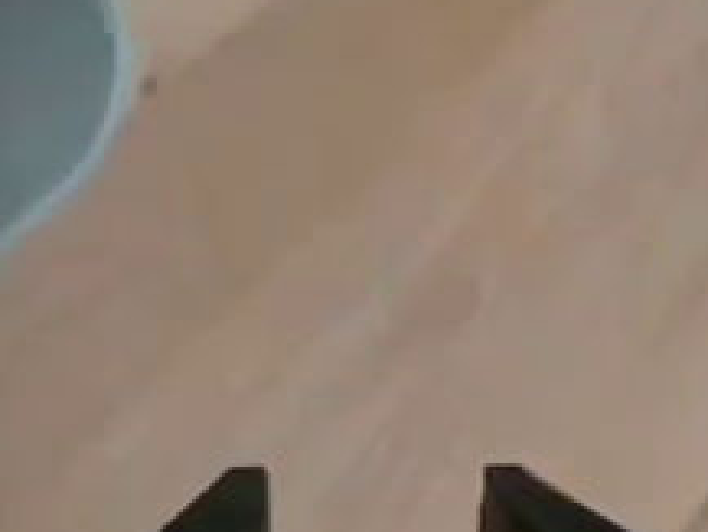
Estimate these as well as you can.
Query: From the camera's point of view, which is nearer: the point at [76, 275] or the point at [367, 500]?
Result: the point at [76, 275]
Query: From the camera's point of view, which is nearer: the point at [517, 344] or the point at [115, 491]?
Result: the point at [115, 491]
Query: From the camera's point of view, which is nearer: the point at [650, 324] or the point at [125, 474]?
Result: the point at [125, 474]
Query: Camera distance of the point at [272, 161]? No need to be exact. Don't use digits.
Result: ten inches
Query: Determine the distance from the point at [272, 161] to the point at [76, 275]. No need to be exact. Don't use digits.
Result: two inches
